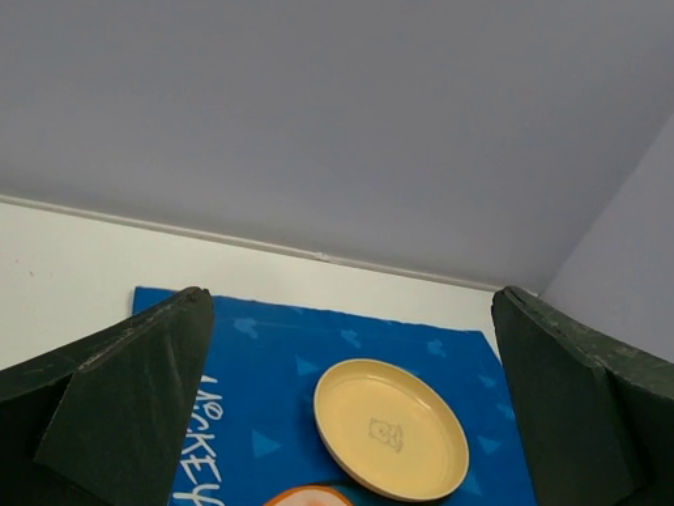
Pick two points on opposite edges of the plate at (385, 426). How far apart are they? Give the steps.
Physical span ≈ 19.7 cm
Opposite edges: (328, 369), (451, 492)
Span in pixels = √((451 − 328)² + (492 − 369)²) = 174 px
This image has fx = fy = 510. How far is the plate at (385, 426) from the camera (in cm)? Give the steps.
Depth = focal length × physical span ÷ span in pixels = 510 × 19.7 ÷ 174 = 57.7 cm
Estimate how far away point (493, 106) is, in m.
0.849
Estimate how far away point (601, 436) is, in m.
0.083
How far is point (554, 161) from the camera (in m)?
0.959
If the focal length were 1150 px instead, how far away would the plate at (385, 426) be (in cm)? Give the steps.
Depth = focal length × physical span ÷ span in pixels = 1150 × 19.7 ÷ 174 = 130.2 cm
